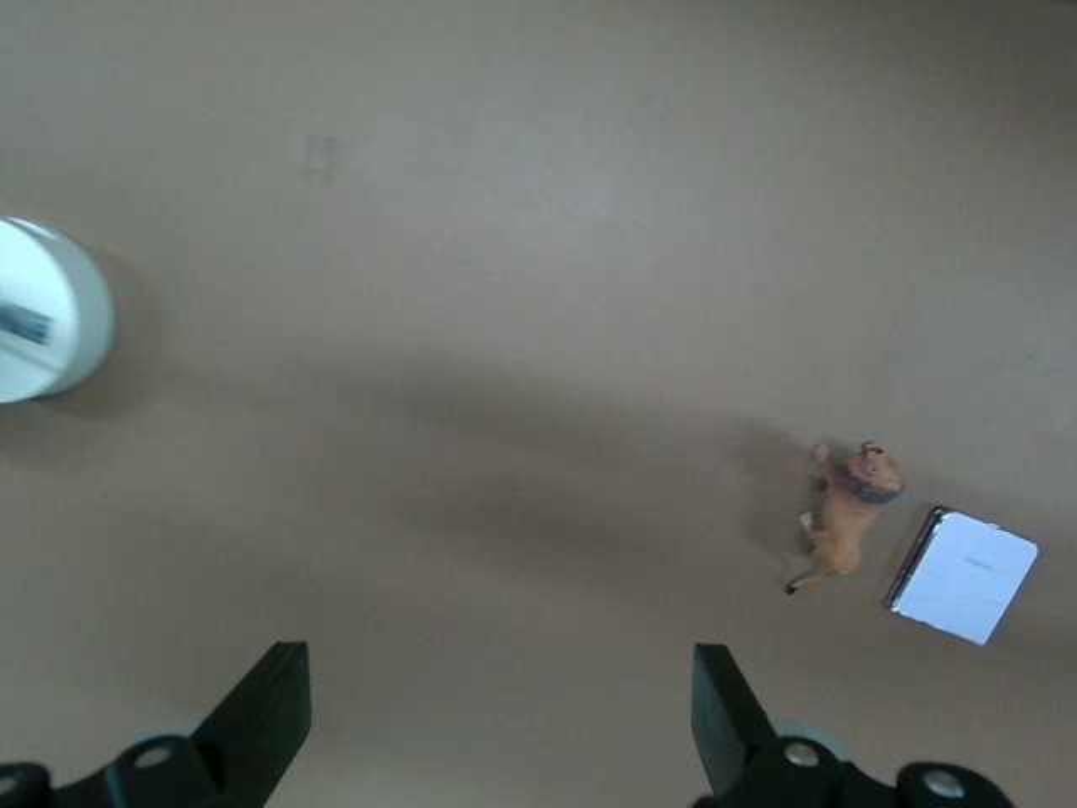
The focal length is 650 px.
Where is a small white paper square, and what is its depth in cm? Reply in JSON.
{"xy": [966, 568], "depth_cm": 47.1}
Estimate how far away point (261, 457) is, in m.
0.460
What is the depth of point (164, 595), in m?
0.480
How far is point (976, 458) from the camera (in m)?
0.462
